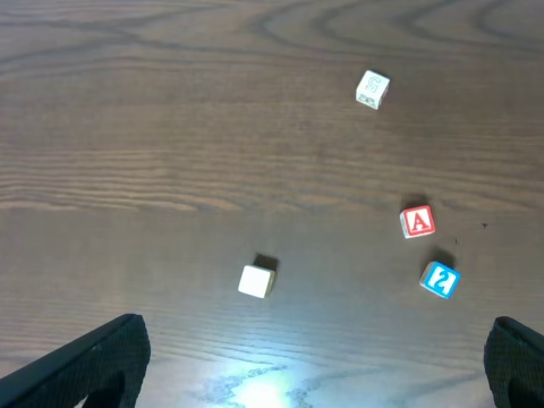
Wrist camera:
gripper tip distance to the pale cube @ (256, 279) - 33 cm.
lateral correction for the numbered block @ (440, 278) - Right.
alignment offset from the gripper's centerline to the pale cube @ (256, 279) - 6 cm to the left; 19 cm down.
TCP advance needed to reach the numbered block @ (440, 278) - 25 cm.
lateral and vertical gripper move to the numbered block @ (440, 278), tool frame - 14 cm to the right; 17 cm down.
